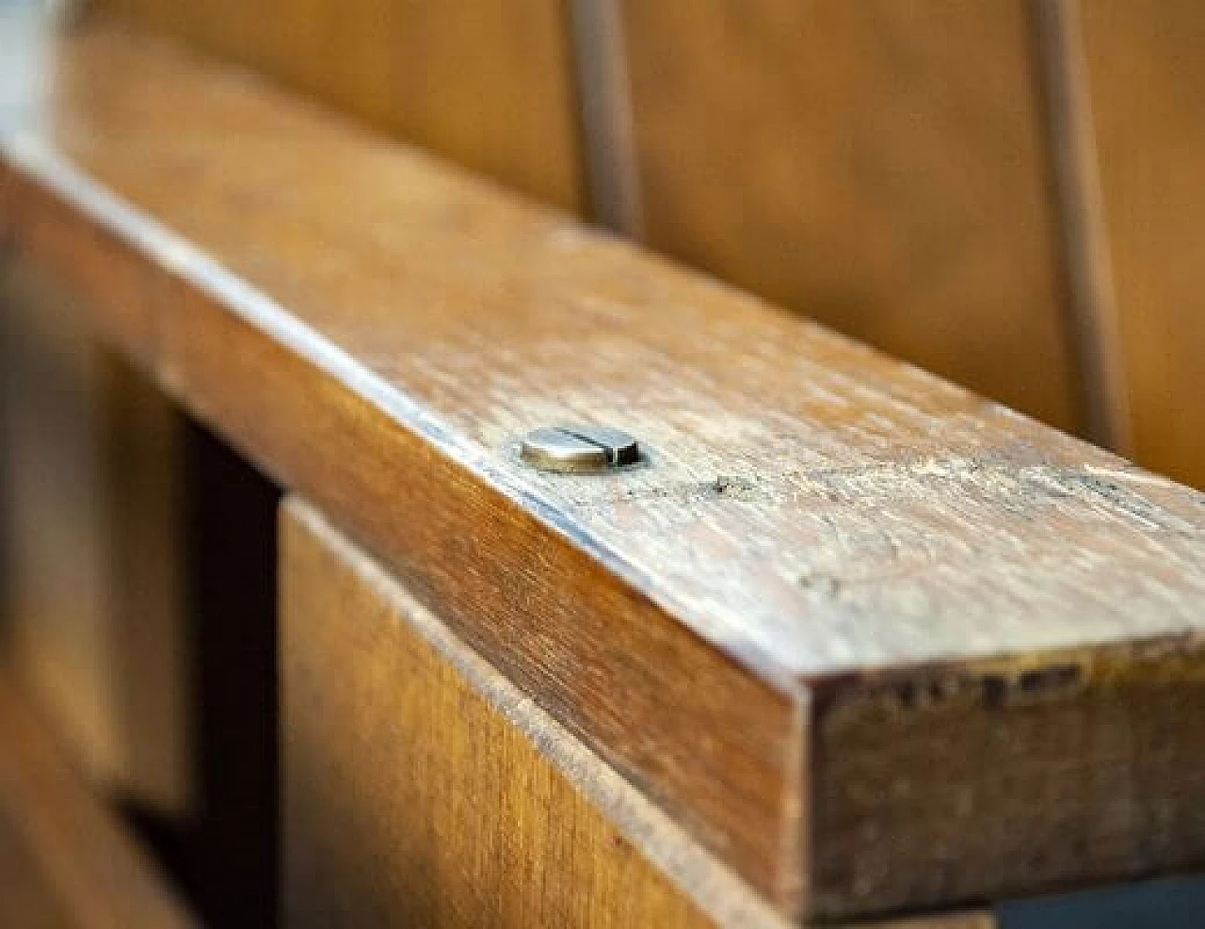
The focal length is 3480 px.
The real-world length of the metal fastener at (579, 448) comes to approximately 16 millimeters.
The depth at the metal fastener at (579, 448) is 466 millimeters.
